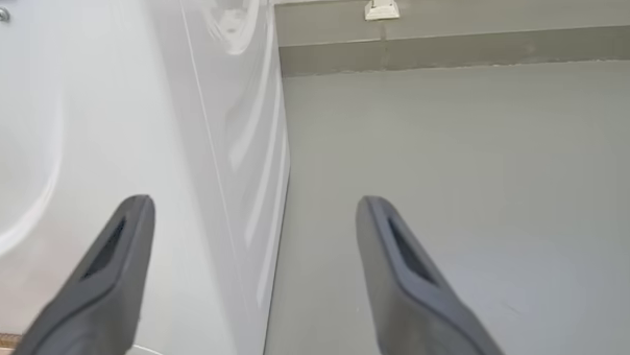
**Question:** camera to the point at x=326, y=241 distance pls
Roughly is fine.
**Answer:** 29 inches.

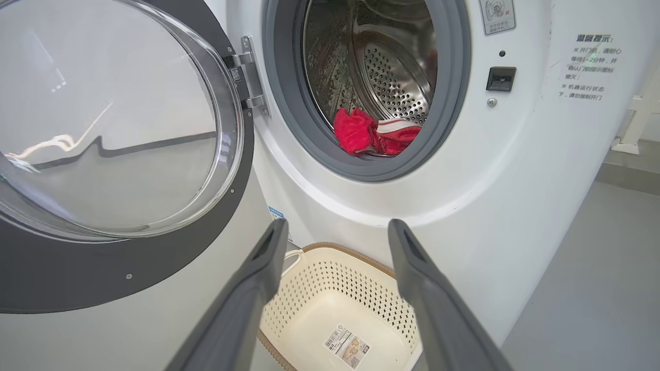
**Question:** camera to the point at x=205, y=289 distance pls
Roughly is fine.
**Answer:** 26 inches.

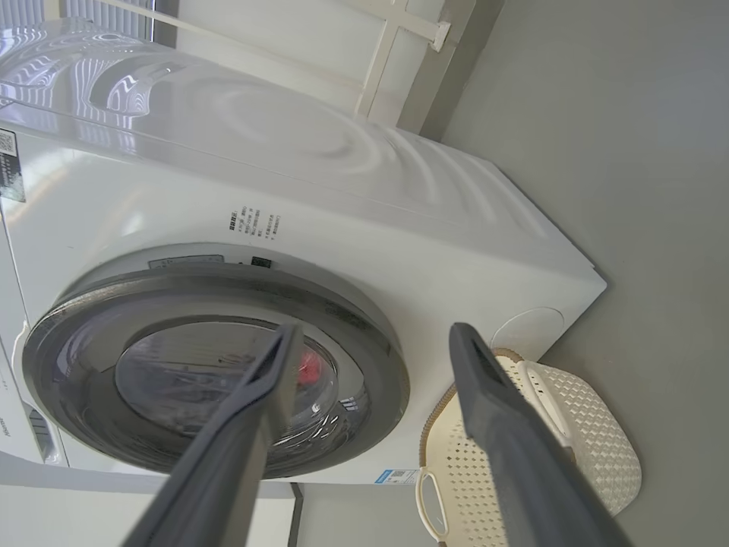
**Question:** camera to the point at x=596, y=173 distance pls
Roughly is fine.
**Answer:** 23 inches.

